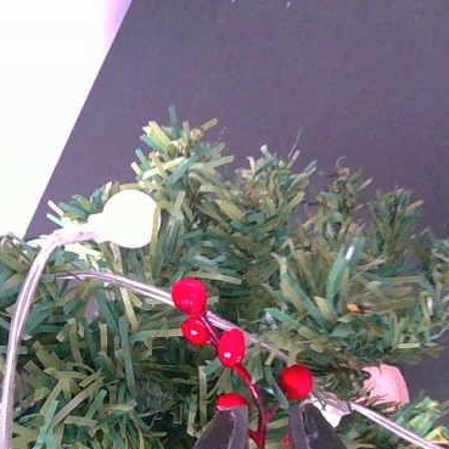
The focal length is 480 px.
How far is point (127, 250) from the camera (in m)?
0.130
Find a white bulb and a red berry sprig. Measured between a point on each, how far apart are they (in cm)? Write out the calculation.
White bulb: at (127, 219), depth ~ 12.5 cm
Red berry sprig: at (231, 346), depth ~ 10.5 cm
Offset across the image ~ 4.1 cm
Depth offset = 12.5 - 10.5 = 2.0 cm
Distance = sqrt(offset across the image**2 + depth offset**2) = sqrt(4.1**2 + 2.0**2) = 4.6 cm
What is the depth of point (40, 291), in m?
0.107
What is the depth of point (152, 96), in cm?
63.0
